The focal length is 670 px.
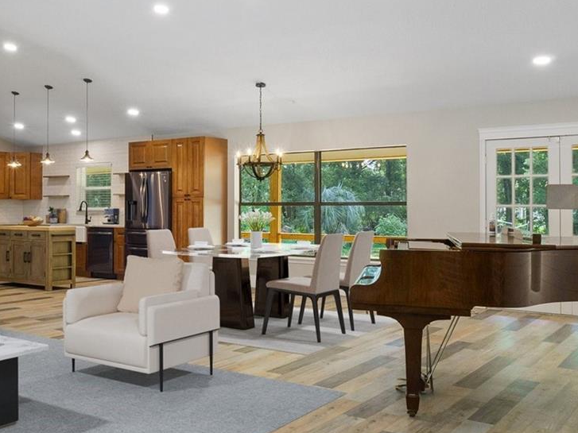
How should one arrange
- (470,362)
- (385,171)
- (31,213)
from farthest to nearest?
(31,213), (385,171), (470,362)

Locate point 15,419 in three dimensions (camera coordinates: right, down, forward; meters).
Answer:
(-1.46, 1.09, 3.42)

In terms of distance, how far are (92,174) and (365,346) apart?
21.9ft

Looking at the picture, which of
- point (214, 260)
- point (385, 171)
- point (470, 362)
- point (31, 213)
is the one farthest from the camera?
point (31, 213)

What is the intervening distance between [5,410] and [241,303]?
3181mm

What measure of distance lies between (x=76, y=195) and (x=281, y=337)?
6086 millimetres

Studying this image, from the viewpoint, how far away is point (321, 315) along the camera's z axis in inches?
281

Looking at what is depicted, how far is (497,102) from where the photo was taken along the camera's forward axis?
7.95 meters

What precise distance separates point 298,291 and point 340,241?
23.6 inches

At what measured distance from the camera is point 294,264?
8946mm

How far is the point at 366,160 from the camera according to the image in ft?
30.1

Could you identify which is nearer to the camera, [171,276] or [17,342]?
[17,342]

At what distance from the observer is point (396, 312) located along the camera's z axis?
386cm

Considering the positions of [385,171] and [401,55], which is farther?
[385,171]

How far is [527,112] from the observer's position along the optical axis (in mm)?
7850

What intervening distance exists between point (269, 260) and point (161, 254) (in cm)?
134

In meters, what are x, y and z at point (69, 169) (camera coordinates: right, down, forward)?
(-3.68, -0.80, 10.91)

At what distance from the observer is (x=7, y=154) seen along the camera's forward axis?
10634mm

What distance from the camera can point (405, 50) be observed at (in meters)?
6.75

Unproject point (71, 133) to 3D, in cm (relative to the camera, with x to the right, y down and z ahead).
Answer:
(-351, -136, 1047)

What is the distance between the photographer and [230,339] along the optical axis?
233 inches

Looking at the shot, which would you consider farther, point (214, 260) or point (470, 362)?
point (214, 260)

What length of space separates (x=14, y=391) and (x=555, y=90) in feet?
20.3
